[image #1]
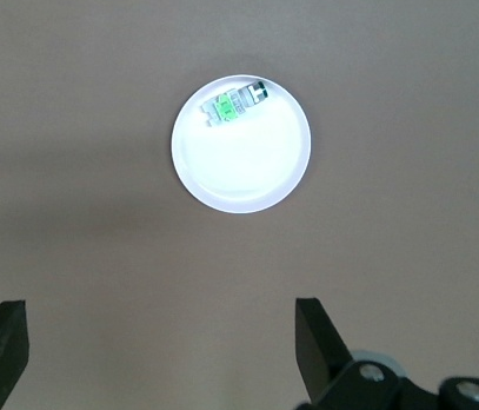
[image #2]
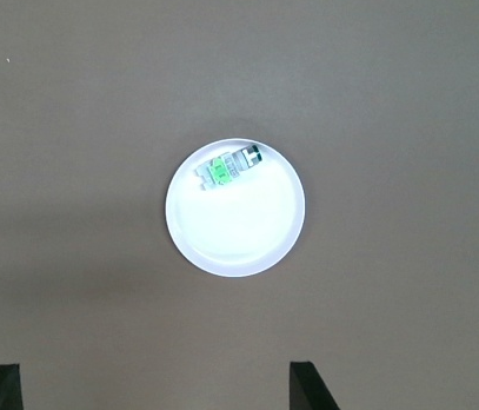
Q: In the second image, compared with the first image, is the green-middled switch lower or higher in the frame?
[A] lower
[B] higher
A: A
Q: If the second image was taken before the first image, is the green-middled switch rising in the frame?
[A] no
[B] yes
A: B
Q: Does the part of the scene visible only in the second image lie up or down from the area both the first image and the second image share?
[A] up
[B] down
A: A
